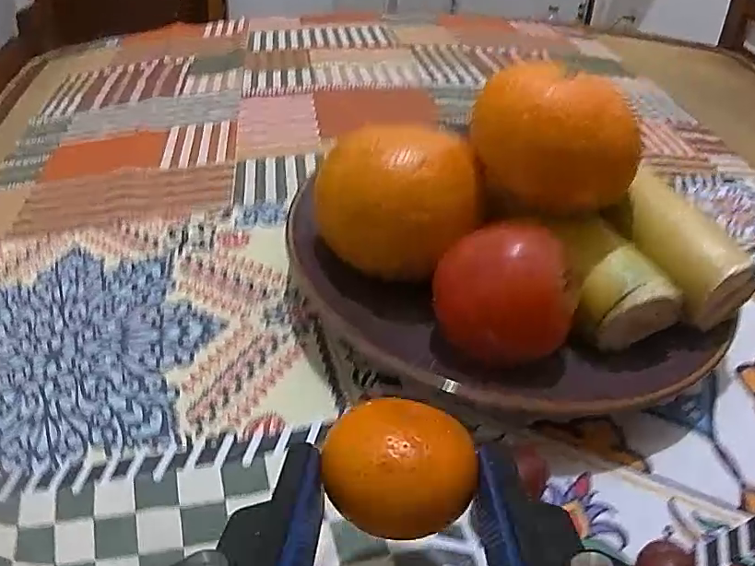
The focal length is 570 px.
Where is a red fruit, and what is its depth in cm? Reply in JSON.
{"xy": [501, 288], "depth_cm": 16.9}
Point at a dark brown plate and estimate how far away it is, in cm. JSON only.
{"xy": [388, 322], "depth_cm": 20.1}
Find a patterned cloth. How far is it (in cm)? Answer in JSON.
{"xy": [106, 371], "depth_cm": 19.6}
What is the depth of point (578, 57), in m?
1.068
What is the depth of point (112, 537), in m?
0.149
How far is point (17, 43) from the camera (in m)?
0.887
